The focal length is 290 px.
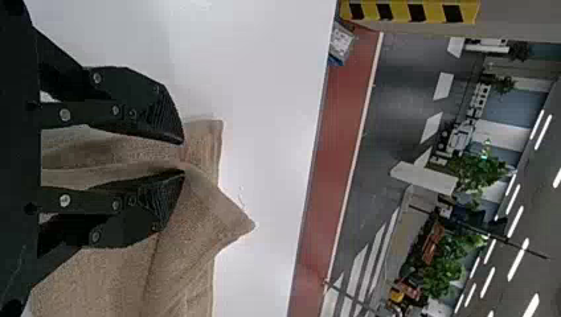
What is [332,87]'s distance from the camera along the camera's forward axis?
2181 mm

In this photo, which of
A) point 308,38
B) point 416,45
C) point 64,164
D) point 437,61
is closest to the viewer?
point 64,164

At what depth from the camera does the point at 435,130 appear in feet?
23.234

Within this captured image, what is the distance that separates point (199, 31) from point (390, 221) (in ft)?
20.374

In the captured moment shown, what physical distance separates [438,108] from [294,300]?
5.631 m

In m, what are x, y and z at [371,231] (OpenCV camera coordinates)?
(1.491, 1.230, 4.713)

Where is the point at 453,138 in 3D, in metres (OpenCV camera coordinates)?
(5.151, -0.578, 8.501)

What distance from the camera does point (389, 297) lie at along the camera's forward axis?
7988 millimetres

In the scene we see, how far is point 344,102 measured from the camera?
8.009 ft

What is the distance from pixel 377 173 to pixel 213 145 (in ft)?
13.195

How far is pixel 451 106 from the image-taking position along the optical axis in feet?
26.530

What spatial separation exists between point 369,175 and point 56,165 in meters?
3.777

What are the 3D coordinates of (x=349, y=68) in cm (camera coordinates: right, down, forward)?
(56.2, -72.7, 232.2)

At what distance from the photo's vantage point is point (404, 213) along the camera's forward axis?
649.6 cm

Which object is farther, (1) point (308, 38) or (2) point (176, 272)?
(1) point (308, 38)

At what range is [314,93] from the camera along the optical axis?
1.318ft

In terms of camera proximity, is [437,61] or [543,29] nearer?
[543,29]

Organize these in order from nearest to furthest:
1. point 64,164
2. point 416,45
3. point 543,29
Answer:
point 64,164
point 543,29
point 416,45

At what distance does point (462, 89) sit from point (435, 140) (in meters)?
2.405

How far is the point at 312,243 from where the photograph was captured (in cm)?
284.7

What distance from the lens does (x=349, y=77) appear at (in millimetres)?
2373

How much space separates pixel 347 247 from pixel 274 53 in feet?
12.897

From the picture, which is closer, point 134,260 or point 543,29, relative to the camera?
point 134,260
